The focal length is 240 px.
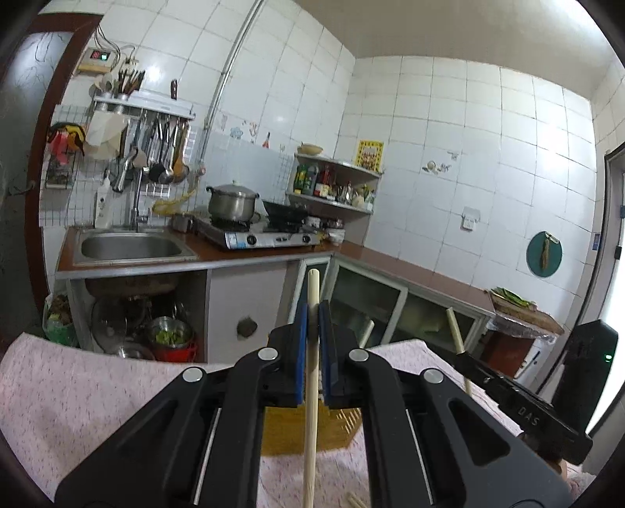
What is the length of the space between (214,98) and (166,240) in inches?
34.92

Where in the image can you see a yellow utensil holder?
[304,430]

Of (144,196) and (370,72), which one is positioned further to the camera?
(370,72)

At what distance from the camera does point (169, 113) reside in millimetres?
920

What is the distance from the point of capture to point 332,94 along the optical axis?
6.357 feet

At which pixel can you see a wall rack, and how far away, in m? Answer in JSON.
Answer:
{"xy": [156, 149], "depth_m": 0.952}

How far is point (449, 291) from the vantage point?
1.264 meters

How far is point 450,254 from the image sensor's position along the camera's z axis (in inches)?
64.70

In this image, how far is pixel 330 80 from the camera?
1.844 m

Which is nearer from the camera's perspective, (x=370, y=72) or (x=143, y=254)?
(x=143, y=254)

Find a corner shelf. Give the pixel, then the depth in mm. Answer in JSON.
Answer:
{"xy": [336, 184], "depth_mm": 2037}

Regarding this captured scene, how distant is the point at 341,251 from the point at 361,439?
4.668ft

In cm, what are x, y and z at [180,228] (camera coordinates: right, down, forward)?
(-72.5, -11.4, 118.6)

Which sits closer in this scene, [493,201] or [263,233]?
[263,233]

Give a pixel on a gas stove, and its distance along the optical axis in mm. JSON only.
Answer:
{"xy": [265, 235], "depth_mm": 1192}

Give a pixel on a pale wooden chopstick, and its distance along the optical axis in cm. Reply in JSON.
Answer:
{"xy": [311, 375], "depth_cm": 10.9}

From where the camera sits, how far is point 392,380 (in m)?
0.066

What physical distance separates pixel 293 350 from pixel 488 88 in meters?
2.367

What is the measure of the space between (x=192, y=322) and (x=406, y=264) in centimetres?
150.4

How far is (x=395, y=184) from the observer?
1.894 metres

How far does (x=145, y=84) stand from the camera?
2.609ft

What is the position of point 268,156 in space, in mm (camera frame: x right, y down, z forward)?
(-316, -680, 1650)

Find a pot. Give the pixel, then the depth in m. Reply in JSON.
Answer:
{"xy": [232, 203], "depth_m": 1.116}
